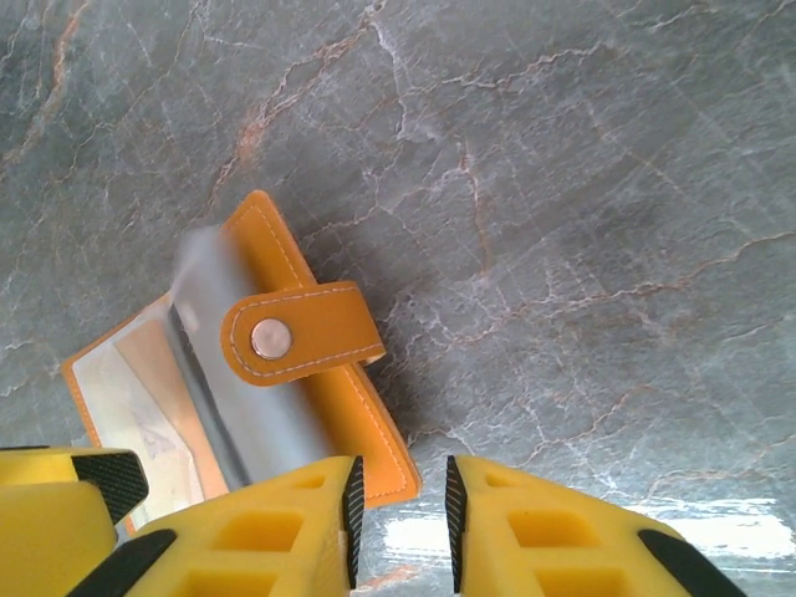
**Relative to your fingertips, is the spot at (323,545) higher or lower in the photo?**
In the photo, the spot at (323,545) appears lower than the fingertips.

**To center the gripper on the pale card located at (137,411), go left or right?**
Left.

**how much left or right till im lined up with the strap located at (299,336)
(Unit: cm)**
Left by 3 centimetres.

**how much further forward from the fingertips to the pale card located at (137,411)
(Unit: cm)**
9 centimetres.

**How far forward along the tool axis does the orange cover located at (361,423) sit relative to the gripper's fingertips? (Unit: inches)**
2 inches.

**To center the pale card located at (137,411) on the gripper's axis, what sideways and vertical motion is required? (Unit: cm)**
You'd move 11 centimetres left and 6 centimetres down.

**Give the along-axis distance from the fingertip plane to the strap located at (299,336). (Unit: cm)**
5 centimetres.

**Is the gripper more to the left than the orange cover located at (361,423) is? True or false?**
False.

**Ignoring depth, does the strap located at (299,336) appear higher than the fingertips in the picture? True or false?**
True.

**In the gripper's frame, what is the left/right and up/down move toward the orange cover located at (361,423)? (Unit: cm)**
Left by 1 centimetre, then down by 3 centimetres.

